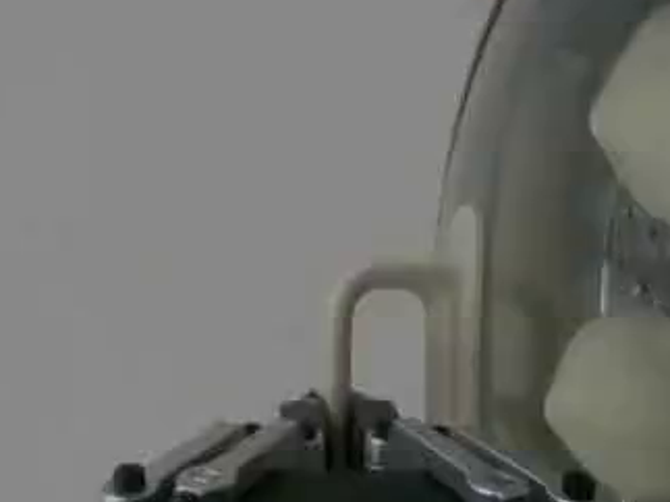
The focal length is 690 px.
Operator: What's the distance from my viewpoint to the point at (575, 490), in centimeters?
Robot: It's roughly 12.6 centimeters from the lens.
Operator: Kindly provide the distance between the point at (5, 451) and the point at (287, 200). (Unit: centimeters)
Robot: They're about 26.8 centimeters apart.
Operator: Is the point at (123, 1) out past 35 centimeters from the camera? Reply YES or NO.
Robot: YES
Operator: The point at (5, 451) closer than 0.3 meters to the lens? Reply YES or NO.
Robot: NO
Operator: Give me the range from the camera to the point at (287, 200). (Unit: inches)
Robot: Maybe 20.6 inches.
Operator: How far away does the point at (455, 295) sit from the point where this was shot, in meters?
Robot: Somewhere near 0.188 meters.
